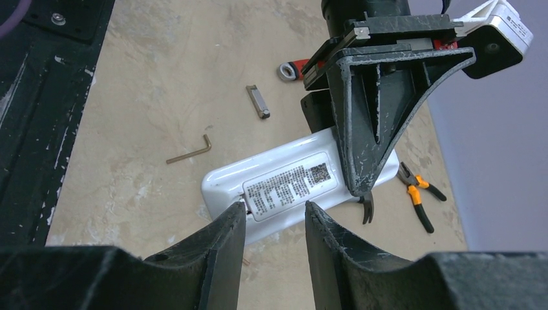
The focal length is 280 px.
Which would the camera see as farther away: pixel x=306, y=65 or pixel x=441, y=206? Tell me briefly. Pixel x=441, y=206, I'd say.
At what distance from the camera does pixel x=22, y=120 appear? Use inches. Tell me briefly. Somewhere near 10.8 in.
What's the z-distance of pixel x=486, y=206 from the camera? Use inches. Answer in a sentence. I'd say 23.3 in.
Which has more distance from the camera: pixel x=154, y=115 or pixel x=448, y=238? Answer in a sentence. That would be pixel x=448, y=238.
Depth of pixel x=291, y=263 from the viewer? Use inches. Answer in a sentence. It's about 14.4 in away.
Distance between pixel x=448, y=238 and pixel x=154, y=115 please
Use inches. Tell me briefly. Approximately 22.8 in.
